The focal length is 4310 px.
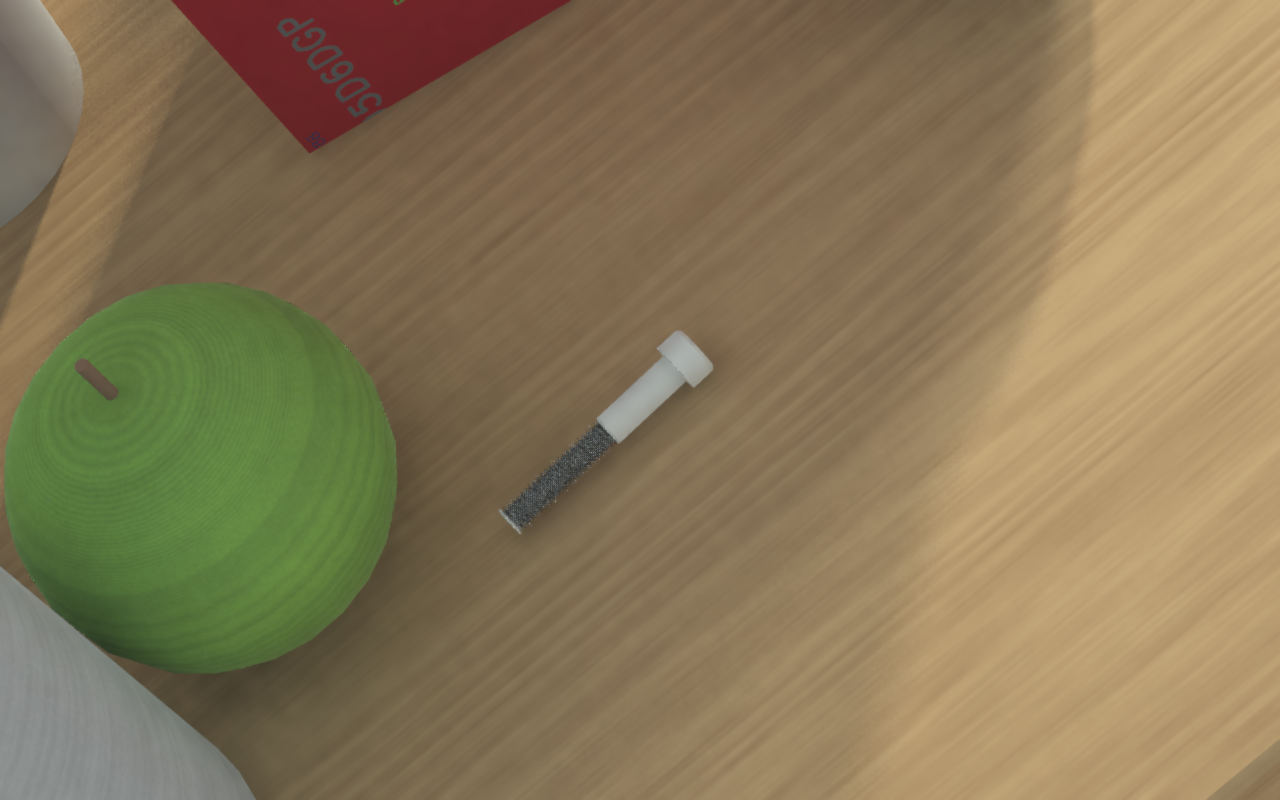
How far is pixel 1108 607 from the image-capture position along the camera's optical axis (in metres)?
0.688

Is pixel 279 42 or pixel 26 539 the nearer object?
pixel 26 539

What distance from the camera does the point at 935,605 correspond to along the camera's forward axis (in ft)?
2.301

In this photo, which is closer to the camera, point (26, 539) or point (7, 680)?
point (7, 680)

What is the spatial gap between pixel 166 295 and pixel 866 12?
5.37 inches

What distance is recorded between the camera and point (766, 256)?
749mm

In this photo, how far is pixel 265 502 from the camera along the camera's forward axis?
706 millimetres

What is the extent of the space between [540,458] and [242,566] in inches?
2.57

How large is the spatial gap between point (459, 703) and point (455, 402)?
60 mm

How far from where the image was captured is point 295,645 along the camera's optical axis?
73.1 centimetres

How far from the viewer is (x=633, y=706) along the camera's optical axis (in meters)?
0.716

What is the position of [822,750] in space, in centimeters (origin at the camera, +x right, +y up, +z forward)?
(3.0, -5.7, 69.7)

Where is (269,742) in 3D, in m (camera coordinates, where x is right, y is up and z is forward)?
(-0.064, -0.059, 0.743)

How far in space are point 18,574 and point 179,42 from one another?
0.372 ft

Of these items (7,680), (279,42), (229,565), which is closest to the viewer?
(7,680)

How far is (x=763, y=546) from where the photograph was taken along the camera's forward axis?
720 millimetres

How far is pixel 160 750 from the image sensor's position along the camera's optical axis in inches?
27.41
